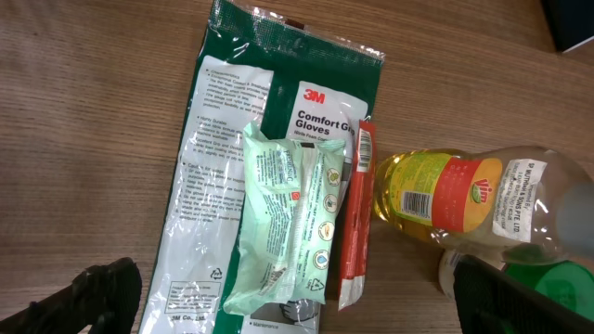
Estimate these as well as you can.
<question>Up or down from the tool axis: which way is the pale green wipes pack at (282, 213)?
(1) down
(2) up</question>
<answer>1</answer>
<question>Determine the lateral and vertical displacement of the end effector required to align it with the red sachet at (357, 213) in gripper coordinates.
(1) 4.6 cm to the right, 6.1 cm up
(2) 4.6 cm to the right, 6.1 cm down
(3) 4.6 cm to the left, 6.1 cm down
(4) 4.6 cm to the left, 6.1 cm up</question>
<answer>2</answer>
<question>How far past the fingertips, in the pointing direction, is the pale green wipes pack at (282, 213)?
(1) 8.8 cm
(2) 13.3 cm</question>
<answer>1</answer>
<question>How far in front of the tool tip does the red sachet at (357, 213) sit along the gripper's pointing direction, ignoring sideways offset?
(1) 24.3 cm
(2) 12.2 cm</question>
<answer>2</answer>
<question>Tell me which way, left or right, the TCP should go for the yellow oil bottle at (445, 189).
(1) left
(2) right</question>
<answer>2</answer>
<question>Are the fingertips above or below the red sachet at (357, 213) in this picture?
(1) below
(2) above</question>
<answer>1</answer>
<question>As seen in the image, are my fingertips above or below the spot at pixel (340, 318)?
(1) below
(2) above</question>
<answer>2</answer>
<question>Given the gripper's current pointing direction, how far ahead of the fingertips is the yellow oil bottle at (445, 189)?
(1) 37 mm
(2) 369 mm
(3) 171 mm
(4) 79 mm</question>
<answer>4</answer>
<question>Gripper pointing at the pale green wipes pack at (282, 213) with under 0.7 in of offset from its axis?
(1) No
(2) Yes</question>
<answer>1</answer>
